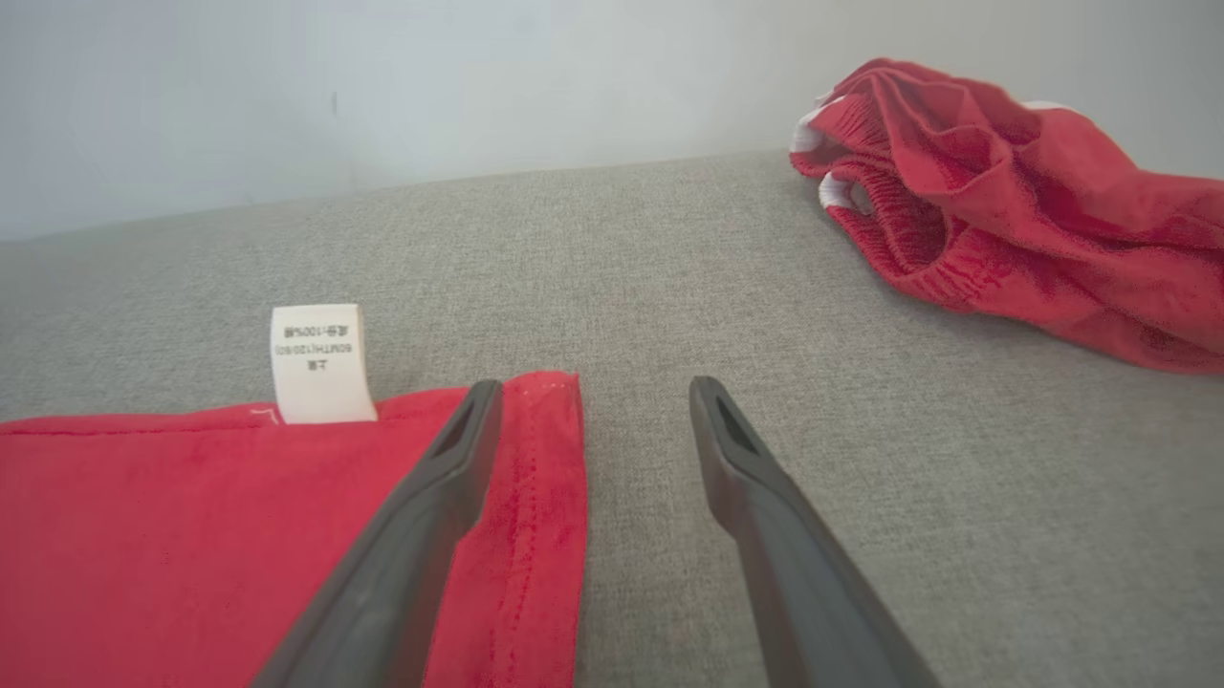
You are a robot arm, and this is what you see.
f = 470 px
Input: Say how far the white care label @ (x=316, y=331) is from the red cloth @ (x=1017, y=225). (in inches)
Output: It's about 7.7 in.
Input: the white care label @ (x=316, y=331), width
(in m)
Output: Looks like 0.025 m.
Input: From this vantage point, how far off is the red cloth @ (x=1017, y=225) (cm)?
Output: Close to 13.1 cm.
